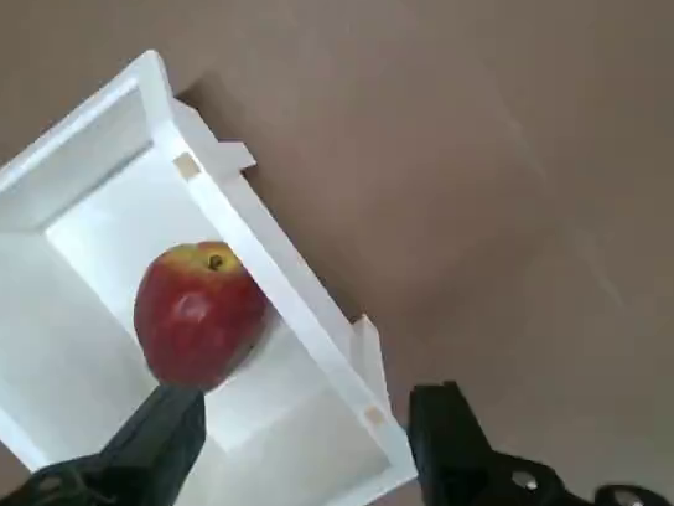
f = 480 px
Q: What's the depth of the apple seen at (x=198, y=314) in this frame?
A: about 0.248 metres
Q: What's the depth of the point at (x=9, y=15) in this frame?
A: about 0.282 metres
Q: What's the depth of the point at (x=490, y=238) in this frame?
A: about 0.306 metres
